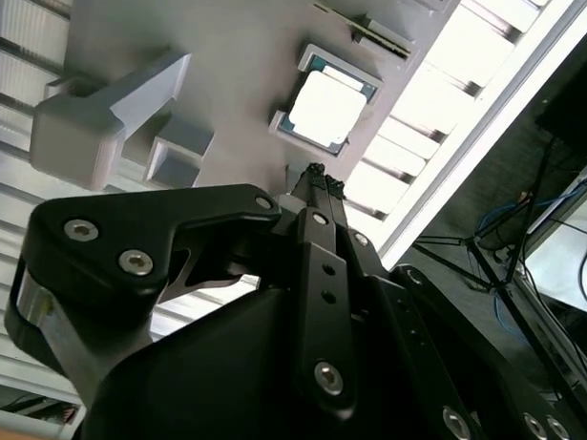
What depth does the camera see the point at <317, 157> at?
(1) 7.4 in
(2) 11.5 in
(2) 11.5 in
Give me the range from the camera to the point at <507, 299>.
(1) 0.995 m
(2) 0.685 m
(1) 0.995 m
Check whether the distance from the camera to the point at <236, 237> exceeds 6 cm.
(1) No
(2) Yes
(2) Yes
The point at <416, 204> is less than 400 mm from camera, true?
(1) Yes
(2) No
(1) Yes
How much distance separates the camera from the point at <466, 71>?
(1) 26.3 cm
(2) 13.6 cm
(1) 26.3 cm
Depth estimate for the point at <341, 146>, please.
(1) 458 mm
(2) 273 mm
(2) 273 mm
